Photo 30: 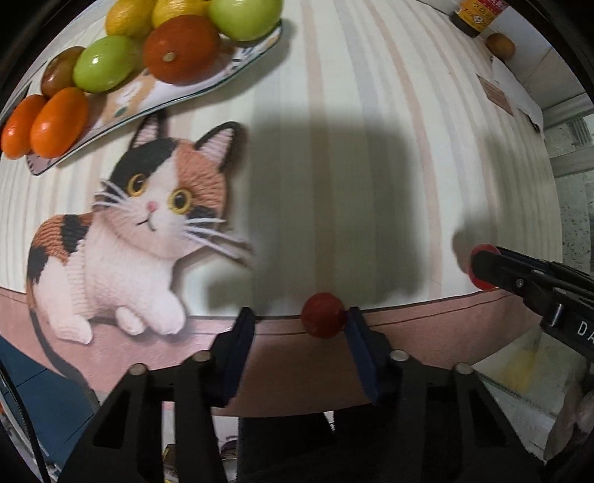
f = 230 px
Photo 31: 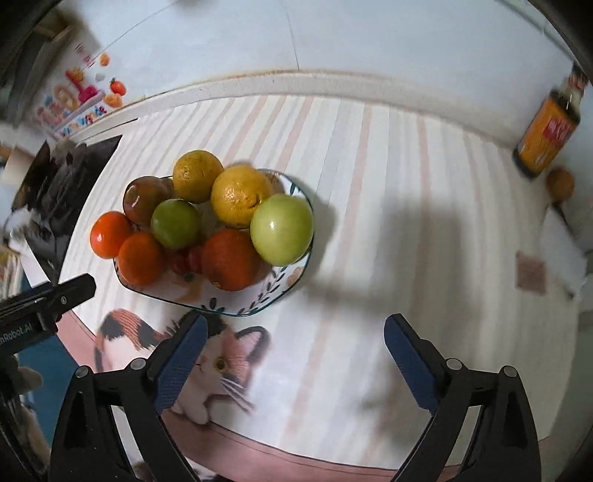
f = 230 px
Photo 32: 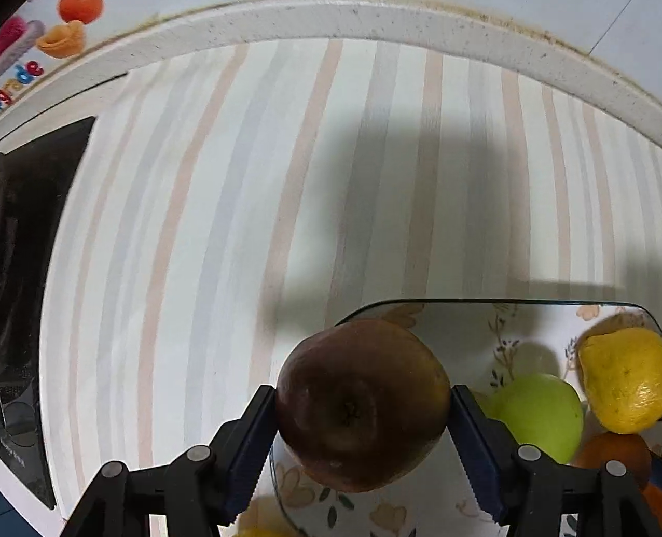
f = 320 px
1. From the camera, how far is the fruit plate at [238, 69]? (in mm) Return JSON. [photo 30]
{"answer_mm": 102}
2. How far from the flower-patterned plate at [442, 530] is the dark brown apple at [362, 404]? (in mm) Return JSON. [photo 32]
{"answer_mm": 134}
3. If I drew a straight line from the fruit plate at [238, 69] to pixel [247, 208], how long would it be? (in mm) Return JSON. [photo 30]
{"answer_mm": 91}
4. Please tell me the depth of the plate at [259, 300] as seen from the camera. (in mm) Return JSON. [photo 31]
{"answer_mm": 204}
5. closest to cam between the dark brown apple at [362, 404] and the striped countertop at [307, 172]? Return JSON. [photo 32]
{"answer": "dark brown apple"}
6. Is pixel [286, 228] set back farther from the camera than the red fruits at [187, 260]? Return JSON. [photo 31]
{"answer": false}
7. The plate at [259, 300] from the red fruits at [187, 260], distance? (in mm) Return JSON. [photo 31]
{"answer_mm": 91}
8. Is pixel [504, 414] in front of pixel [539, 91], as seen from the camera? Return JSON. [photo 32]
{"answer": true}
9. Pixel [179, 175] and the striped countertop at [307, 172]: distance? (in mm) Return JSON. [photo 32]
{"answer_mm": 95}
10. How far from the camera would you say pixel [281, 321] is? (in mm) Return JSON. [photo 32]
{"answer_mm": 178}
